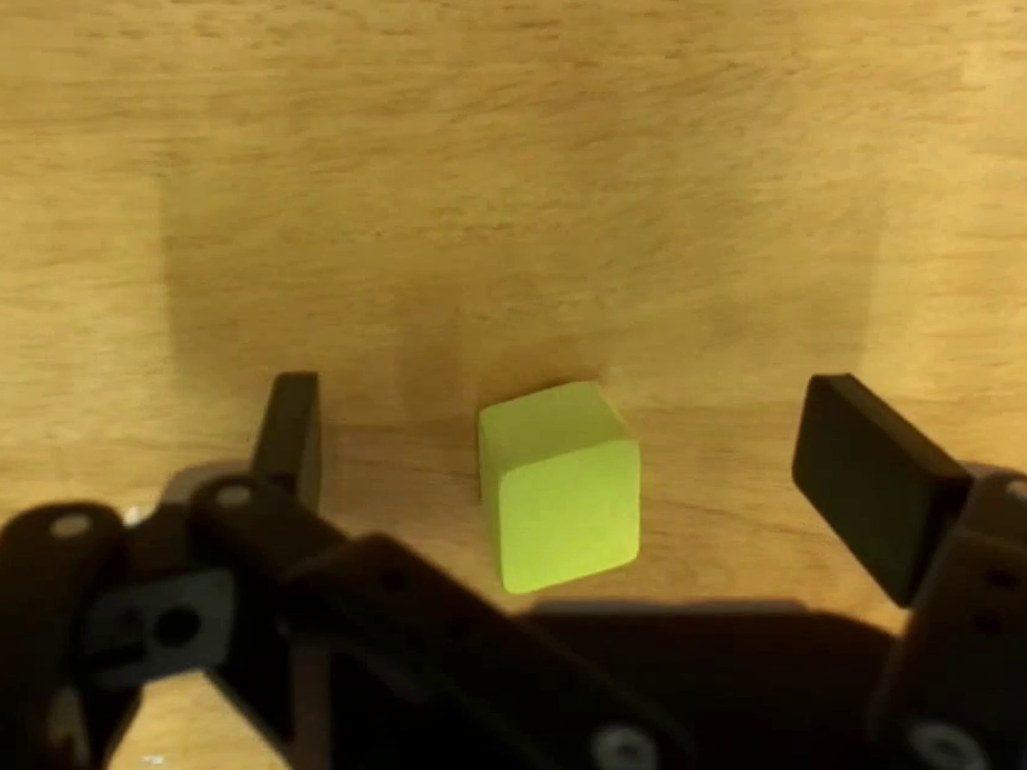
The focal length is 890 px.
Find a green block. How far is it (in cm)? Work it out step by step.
Position in the image: (557, 444)
Edge pixels: (542, 391), (583, 575)
Size in the image = sqrt((583 - 542)**2 + (575 - 391)**2) = 189 px
Real size ~ 4.1 cm
Distance from the camera = focal length * real size / size in the image = 890 * 4.1 / 189 = 19.3 cm
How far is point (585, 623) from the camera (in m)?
0.10
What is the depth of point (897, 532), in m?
0.13
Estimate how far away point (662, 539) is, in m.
0.22
